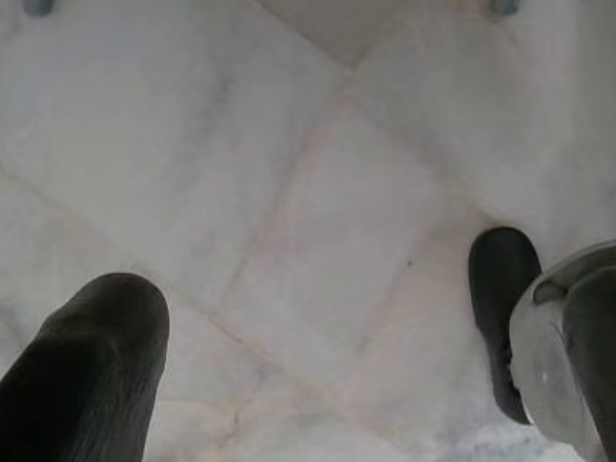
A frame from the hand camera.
In the depth comparison of the point at (151, 391) and the point at (229, 359), the closer one is the point at (151, 391).
The estimated depth of the point at (534, 6) from the camera is 59 centimetres.
The point at (552, 73) is at a depth of 58 centimetres.
The distance from the camera to the point at (78, 243) is 63 centimetres.
The estimated depth of the point at (261, 270) from the camera is 61 centimetres.
The estimated depth of the point at (385, 9) from the camera is 60 centimetres.
The distance of the point at (151, 391) from the point at (552, 73) is about 58 centimetres.
